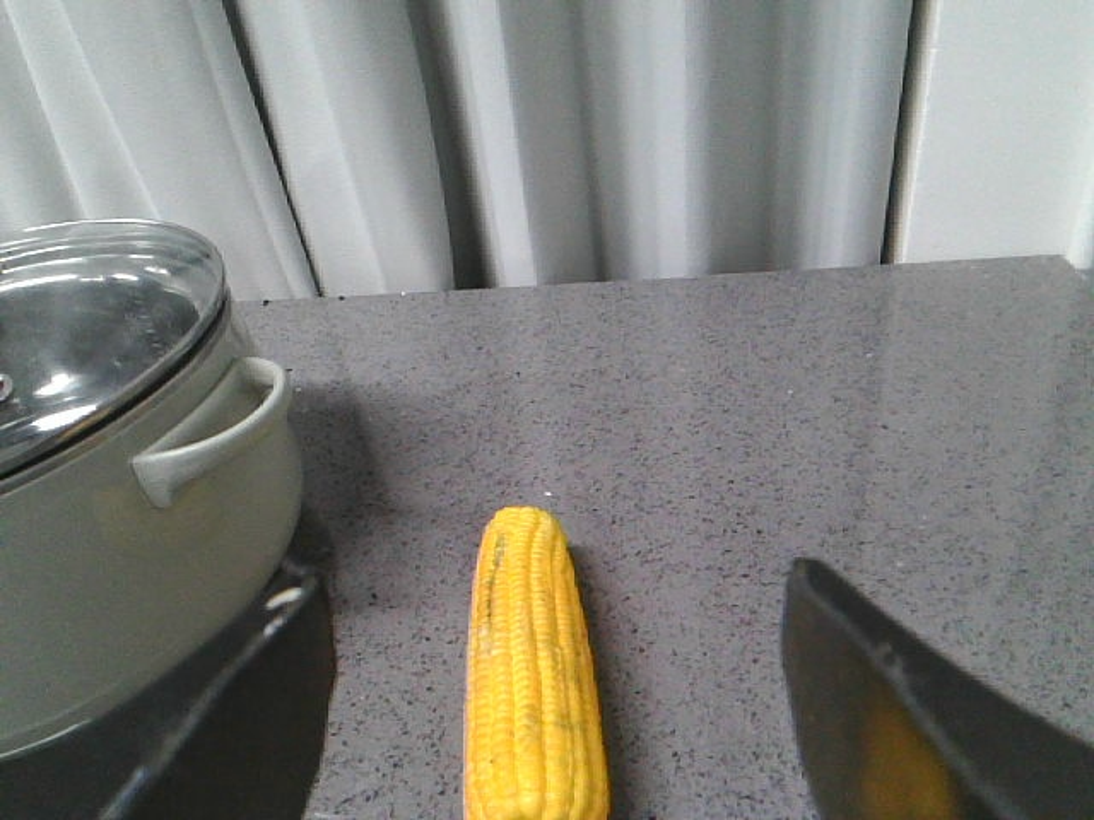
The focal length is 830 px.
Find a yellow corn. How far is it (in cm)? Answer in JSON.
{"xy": [534, 747], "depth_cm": 27.5}
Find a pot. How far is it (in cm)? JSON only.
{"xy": [149, 456], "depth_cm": 31.0}
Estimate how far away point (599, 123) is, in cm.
63.5
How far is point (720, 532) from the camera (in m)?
0.418
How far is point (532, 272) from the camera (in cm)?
66.7
